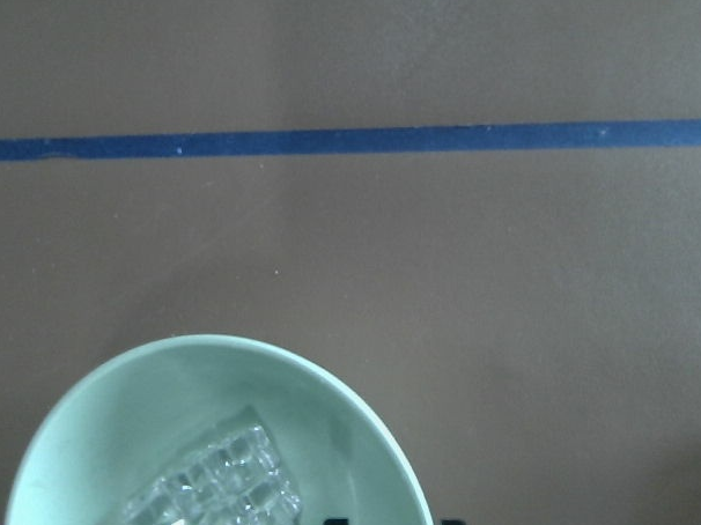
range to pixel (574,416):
201 millimeters.
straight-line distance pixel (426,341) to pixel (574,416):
61 millimeters.
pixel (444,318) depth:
208 millimeters.
